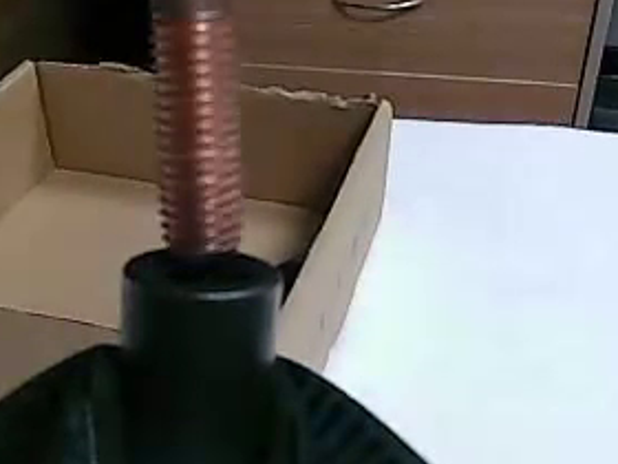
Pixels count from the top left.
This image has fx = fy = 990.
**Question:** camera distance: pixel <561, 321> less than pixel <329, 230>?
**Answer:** No

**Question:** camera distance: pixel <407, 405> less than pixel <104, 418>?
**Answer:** No

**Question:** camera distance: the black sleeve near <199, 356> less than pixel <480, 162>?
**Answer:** Yes

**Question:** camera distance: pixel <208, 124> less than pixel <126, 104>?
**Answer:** Yes

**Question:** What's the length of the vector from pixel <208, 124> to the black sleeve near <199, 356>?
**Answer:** About 2.9 cm

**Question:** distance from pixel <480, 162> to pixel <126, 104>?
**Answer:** About 15.6 cm

